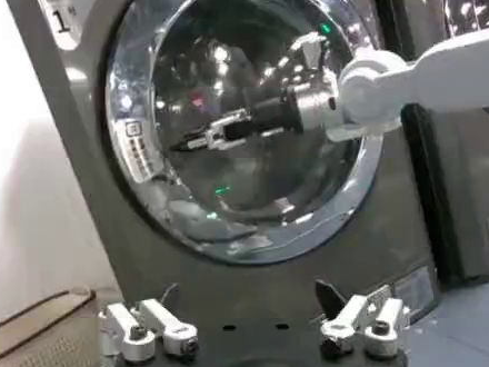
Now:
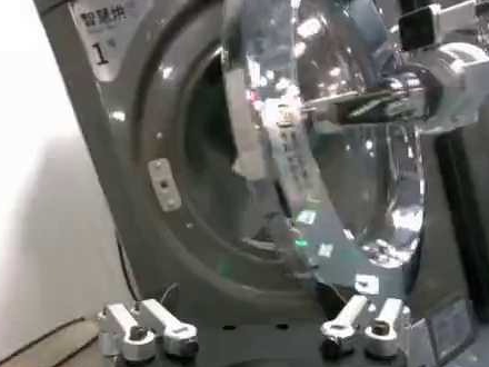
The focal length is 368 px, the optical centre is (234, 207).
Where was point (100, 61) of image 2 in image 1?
[61, 29]
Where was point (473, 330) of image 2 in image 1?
[437, 295]
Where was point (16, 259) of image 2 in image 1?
[0, 235]
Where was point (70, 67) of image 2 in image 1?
[32, 35]
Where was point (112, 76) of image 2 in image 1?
[75, 44]
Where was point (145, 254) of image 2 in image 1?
[110, 220]
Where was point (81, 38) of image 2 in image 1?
[42, 7]
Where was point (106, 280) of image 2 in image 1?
[91, 256]
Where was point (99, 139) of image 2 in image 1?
[63, 108]
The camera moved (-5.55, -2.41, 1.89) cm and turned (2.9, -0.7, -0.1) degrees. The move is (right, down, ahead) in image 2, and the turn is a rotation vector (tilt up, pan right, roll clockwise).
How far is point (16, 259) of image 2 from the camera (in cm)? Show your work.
Match in image 1: (0, 235)
Lens distortion: small
Without the rotation = (0, 235) rotated by (-2.9, 0.7, 0.1) degrees = (5, 253)
Shift in x = 5 - 16 = -11 px
Pixels from centre = 5 - 234 = -229 px
Depth = (focal length * move right - pixels from centre * move ahead) / shift = (368 * (-5.55) - (-229) * 1.89) / (-11) = (-2042.4 - (-432.81)) / (-11) = -1609.59 / (-11) = 146.3 cm
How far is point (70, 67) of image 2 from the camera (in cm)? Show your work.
Match in image 1: (32, 35)
Lens distortion: small
Without the rotation = (32, 35) rotated by (-2.9, 0.7, 0.1) degrees = (42, 58)
Shift in x = 42 - 70 = -28 px
Pixels from centre = 42 - 234 = -192 px
Depth = (focal length * move right - pixels from centre * move ahead) / shift = (368 * (-5.55) - (-192) * 1.89) / (-28) = (-2042.4 - (-362.88)) / (-28) = -1679.52 / (-28) = 60.0 cm
